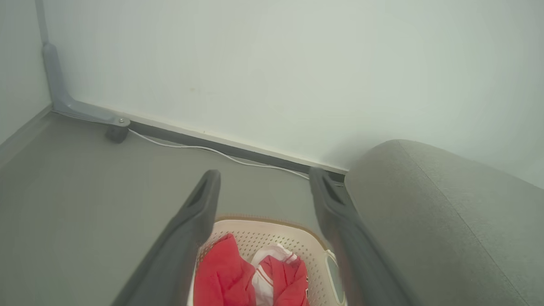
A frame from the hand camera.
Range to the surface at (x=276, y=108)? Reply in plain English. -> Estimated at 0.717 m.
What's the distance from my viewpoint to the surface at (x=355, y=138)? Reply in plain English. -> The camera is 0.830 m from the surface at (x=355, y=138).
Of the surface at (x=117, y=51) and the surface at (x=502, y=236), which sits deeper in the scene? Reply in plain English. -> The farther one is the surface at (x=117, y=51).
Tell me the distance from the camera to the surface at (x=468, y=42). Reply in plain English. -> The camera is 0.597 m from the surface at (x=468, y=42).
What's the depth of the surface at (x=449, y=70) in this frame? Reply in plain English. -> 0.654 m from the camera.
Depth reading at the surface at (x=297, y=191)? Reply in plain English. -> About 0.821 m from the camera.
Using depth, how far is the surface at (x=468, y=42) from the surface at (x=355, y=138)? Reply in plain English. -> Roughly 0.421 m in a straight line.
